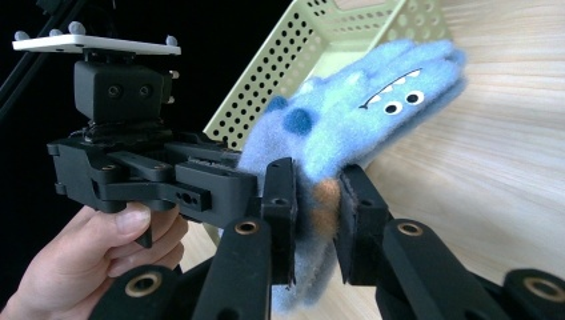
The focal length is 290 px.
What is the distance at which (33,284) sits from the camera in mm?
166

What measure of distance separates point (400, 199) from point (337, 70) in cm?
21.5

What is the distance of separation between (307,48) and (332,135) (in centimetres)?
36.0

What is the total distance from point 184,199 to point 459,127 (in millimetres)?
218

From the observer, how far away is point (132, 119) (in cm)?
18.3

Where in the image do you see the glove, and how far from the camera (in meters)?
[320,214], 0.090 meters

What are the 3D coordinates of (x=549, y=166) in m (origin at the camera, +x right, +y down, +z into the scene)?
(0.166, 0.004, 0.179)

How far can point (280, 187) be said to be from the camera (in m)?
0.080

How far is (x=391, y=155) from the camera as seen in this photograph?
0.265m

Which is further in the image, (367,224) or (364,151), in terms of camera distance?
(364,151)

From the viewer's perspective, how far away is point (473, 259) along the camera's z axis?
0.599 ft

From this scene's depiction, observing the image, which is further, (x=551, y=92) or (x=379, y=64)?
(x=551, y=92)

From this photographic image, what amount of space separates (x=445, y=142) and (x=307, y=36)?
0.262 meters

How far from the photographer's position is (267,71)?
15.87 inches

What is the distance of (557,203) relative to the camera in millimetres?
167

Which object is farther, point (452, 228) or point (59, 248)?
point (452, 228)

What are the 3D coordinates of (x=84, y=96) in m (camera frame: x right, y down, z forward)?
(-0.111, -0.036, 0.162)

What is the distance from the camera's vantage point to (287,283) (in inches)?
3.01
